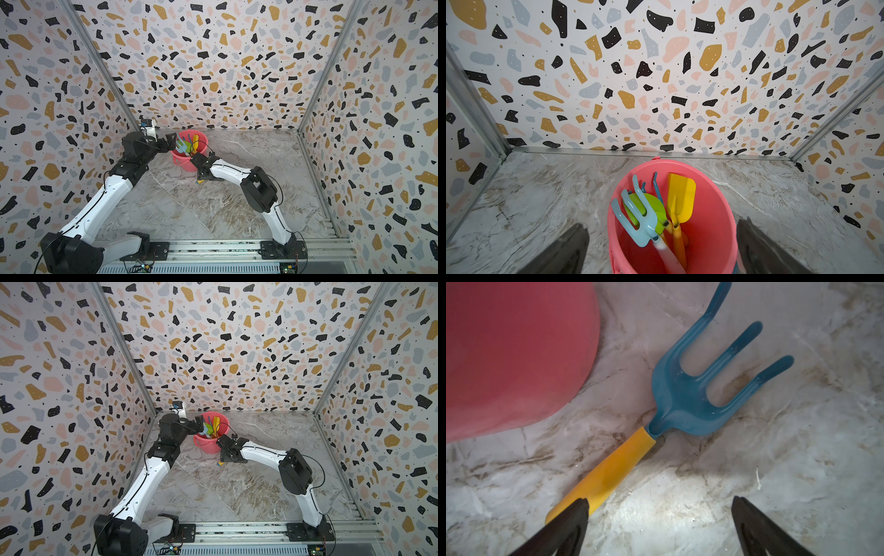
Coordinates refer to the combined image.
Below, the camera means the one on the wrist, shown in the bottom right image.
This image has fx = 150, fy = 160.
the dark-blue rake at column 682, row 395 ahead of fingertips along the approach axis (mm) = 54
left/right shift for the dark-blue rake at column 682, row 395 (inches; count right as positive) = +0.6
